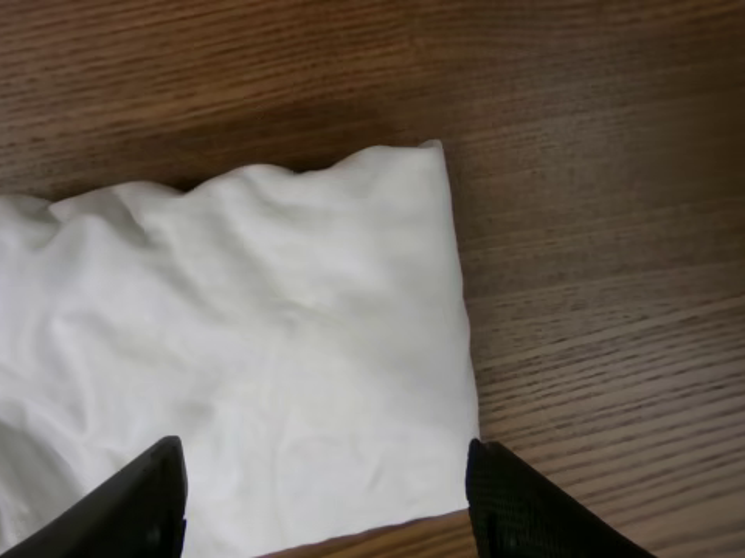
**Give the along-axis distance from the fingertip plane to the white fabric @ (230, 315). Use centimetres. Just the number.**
9

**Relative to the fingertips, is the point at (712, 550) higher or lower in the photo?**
lower

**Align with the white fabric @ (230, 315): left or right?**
left

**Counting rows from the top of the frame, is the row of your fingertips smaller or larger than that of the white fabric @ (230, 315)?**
larger

